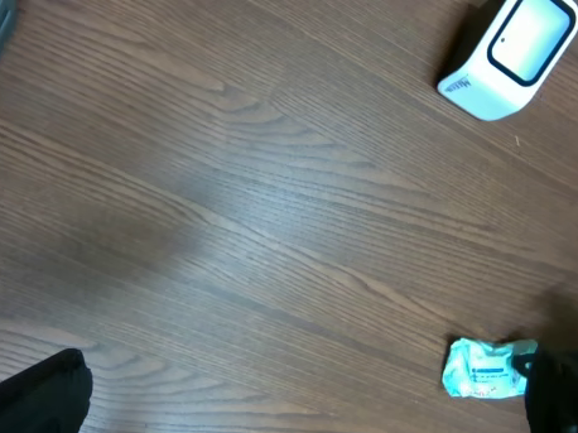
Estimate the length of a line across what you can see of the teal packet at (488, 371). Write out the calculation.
Real span ~ 6.9 cm
Opposite edges: (488, 398), (490, 344)
Apparent span = sqrt((490 - 488)**2 + (398 - 344)**2) = 54 px
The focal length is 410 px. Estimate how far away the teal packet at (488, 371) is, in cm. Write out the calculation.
Distance = focal length * real span / apparent span = 410 * 6.9 / 54 = 52.4 cm
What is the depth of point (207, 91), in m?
0.411
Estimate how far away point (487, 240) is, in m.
0.515
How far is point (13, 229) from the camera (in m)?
0.371
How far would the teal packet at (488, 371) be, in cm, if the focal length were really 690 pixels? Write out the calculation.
Distance = focal length * real span / apparent span = 690 * 6.9 / 54 = 88.2 cm
